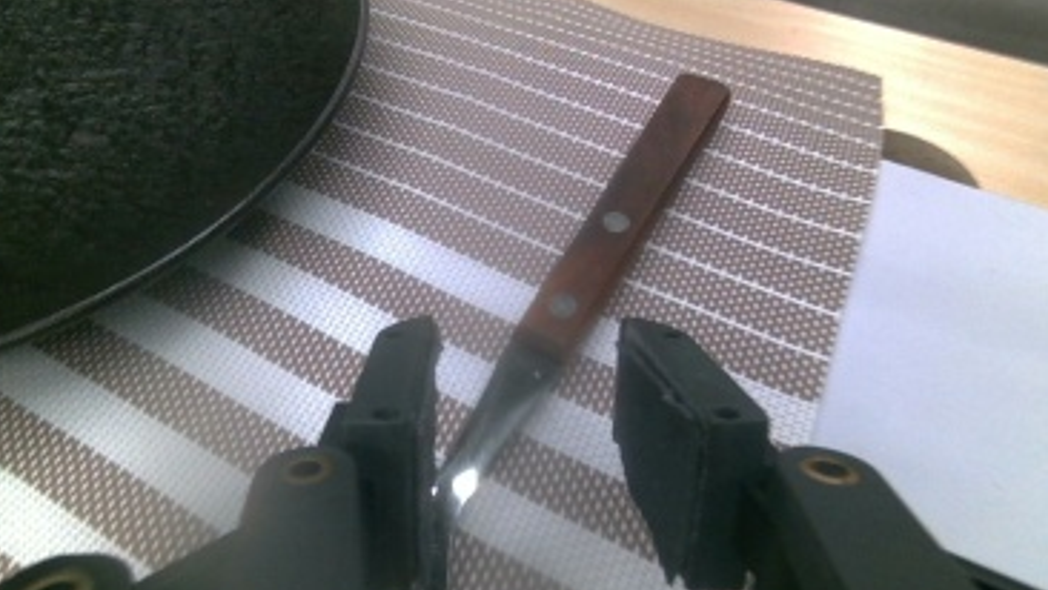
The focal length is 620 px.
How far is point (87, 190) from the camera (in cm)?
14.9
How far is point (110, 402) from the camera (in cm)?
13.0
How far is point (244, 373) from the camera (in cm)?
13.3
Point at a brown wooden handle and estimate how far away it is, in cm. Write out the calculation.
Location: (588, 270)
Edge pixels: (600, 199), (648, 230)
Size in pixels = sqrt((648 - 600)**2 + (230 - 199)**2) = 57 px
True size ~ 1.4 cm
Distance = focal length * true size / size in pixels = 620 * 1.4 / 57 = 15.2 cm
